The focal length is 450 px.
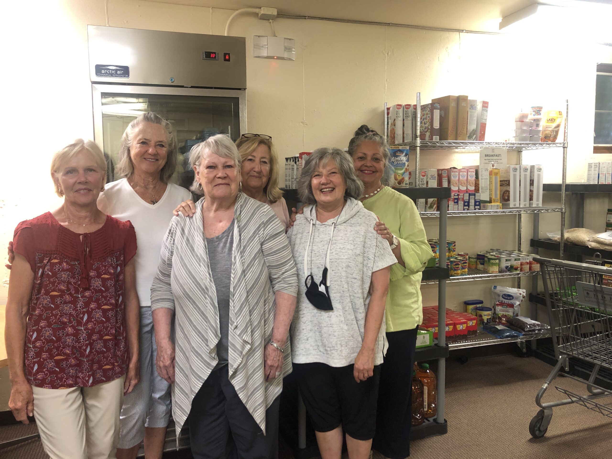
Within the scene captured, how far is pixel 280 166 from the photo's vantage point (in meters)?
3.21

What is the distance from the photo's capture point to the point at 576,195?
12.8 feet

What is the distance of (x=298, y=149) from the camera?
3270 mm

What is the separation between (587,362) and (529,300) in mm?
619

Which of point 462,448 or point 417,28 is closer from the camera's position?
point 462,448

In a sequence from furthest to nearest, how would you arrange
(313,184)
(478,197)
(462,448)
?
1. (478,197)
2. (462,448)
3. (313,184)

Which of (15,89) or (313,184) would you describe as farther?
(15,89)

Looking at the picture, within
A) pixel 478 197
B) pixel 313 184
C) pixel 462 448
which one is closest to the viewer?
pixel 313 184

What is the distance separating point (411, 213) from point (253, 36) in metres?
1.81

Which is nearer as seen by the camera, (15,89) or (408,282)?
(408,282)

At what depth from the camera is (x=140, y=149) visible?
1.83 m

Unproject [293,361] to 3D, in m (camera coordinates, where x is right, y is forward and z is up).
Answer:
(-0.05, 1.79, -0.53)

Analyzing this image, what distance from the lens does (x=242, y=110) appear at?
265 centimetres

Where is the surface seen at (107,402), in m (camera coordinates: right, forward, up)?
(-0.71, 1.60, -0.62)

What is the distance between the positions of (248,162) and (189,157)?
277mm

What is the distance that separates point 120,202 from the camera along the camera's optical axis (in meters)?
1.85

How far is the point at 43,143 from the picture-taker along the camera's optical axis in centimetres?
276

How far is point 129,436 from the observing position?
6.08ft

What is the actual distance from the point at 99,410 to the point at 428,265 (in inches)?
71.8

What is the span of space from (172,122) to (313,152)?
116 centimetres

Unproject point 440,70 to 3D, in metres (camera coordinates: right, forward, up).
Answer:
(1.06, 3.52, 1.26)

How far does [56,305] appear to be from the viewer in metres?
1.50

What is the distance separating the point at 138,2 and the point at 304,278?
2201mm
